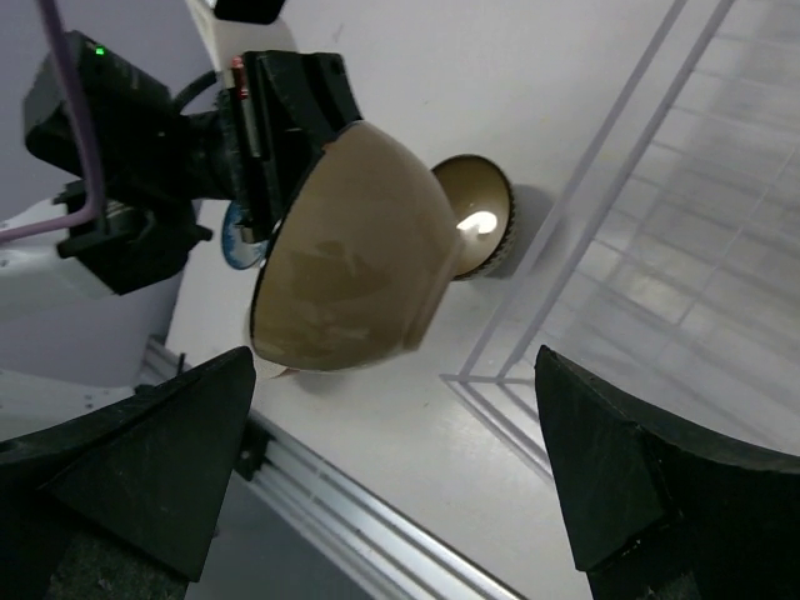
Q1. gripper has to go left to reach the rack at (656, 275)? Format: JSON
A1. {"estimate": false}

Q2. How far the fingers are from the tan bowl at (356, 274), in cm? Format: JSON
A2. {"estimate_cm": 3.8}

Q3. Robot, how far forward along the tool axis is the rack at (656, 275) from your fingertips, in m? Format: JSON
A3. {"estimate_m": 0.172}

